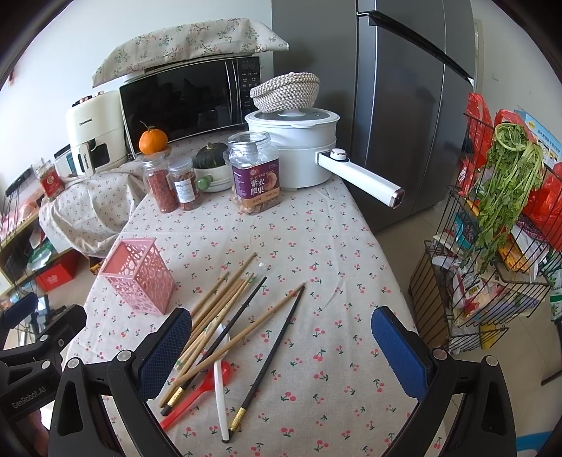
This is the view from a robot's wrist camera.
Q1. What's the camera depth reading for the point at (126, 340)?
A1. 9.9 in.

Q2. Can you tell how far the white spoon near (220, 397) is from the camera?
A2. 7.7 in.

Q3. Which lies at a shorter distance from the camera: the point at (433, 193) or the point at (104, 271)?
A3. The point at (104, 271).

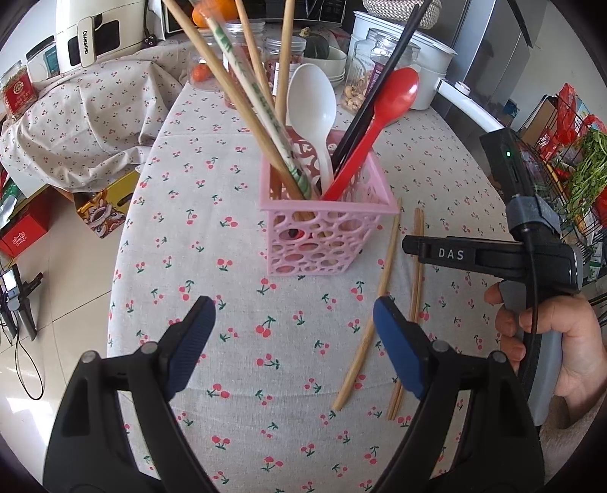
Q4. What's the camera depth reading for the point at (101, 324)?
A4. 15.8 in.

Q5. Can you tell how far the pink basket near (326, 228) is from the camera?
A5. 5.4 in.

Q6. Which lies at a shorter distance from the camera: the point at (280, 316) or the white spoon near (313, 106)?
A6. The white spoon near (313, 106).

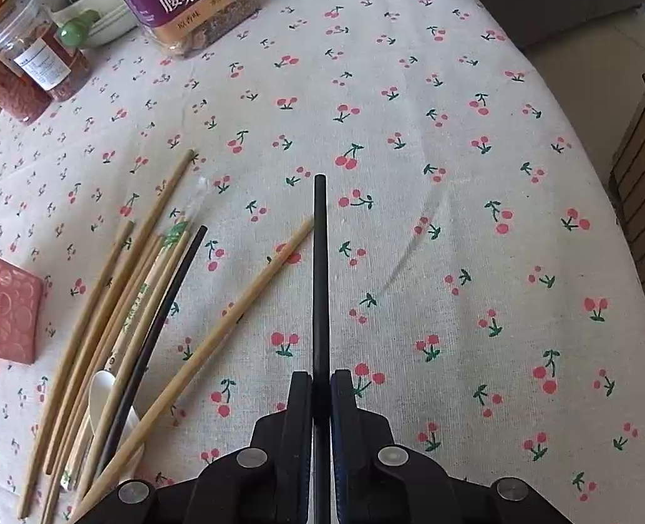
Q7. What's the camera depth reading for the point at (337, 325)?
A7. 6.9 in.

Q8. Can you tell how far the point at (471, 262) is from the camera?
A8. 6.7 in.

Q9. Which lies at a shorter distance from the camera: the point at (204, 385) or the point at (109, 253)?
A9. The point at (204, 385).

